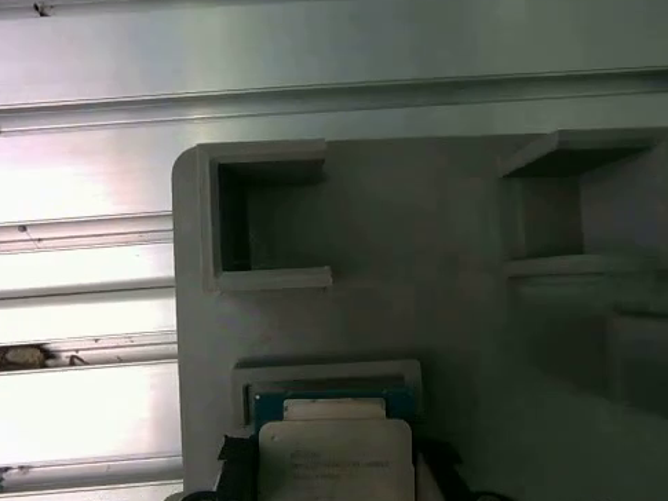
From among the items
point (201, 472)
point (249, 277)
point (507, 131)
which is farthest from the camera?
point (507, 131)

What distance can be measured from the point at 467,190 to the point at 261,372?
0.292ft

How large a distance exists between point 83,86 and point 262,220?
3.04 inches

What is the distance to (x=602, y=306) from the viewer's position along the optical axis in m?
0.18

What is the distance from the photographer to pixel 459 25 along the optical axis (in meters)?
0.19

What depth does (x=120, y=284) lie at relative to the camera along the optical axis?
0.18 meters

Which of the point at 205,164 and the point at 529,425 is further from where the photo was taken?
the point at 529,425

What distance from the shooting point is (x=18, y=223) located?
175mm

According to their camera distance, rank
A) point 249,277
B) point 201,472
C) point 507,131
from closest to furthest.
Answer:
1. point 249,277
2. point 201,472
3. point 507,131

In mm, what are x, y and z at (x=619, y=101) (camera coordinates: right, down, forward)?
(100, -52, 196)

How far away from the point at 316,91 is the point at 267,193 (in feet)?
0.13

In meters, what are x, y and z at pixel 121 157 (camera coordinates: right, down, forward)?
(-0.071, -0.031, 0.179)

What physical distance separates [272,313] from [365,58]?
0.304ft

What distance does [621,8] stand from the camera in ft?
0.65

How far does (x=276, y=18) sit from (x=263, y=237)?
76 mm

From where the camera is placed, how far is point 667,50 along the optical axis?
0.20m

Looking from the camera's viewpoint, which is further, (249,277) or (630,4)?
(630,4)

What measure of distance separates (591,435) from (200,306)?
0.444ft

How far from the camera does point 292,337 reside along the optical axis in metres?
0.18

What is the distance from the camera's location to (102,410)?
0.576ft

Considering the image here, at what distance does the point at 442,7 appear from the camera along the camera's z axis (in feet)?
0.63

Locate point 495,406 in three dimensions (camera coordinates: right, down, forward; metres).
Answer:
(0.052, 0.051, 0.181)
